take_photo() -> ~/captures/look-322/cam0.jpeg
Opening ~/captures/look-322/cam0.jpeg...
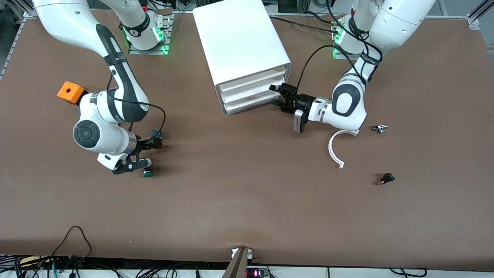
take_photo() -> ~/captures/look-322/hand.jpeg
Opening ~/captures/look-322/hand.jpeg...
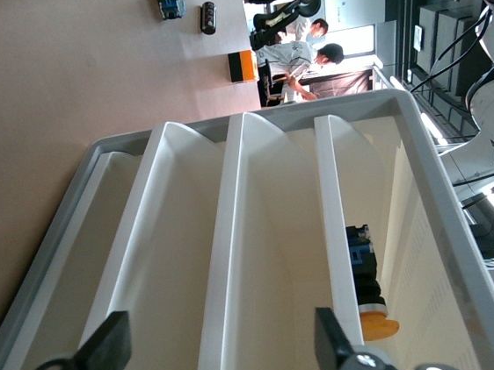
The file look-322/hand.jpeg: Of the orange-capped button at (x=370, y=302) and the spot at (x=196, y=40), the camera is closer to the orange-capped button at (x=370, y=302).
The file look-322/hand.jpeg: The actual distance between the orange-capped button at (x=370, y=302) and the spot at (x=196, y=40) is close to 0.596 m.
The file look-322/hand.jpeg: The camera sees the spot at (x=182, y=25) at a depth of 0.605 m.
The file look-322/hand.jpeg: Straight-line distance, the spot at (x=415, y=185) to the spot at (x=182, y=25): 0.519 m.
